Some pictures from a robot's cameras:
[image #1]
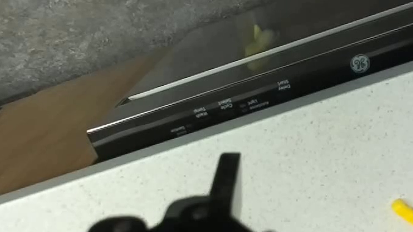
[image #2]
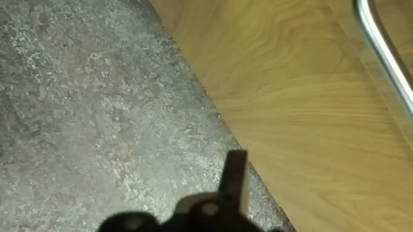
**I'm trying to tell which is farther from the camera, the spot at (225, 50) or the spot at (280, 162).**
The spot at (280, 162)

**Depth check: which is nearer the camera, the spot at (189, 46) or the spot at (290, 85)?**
The spot at (290, 85)

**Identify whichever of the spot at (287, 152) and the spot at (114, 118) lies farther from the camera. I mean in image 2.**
The spot at (114, 118)

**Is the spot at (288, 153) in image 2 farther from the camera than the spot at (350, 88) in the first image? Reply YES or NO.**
YES

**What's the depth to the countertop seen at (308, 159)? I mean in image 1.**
Approx. 46.7 centimeters

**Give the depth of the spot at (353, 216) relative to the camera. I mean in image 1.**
Approx. 48.6 centimeters

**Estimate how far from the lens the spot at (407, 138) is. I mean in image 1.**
Approx. 44.5 centimeters

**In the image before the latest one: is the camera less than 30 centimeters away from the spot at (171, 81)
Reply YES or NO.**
NO

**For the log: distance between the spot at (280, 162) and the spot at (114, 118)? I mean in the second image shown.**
Approx. 35.4 centimeters

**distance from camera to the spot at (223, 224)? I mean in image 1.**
Approx. 11.2 centimeters

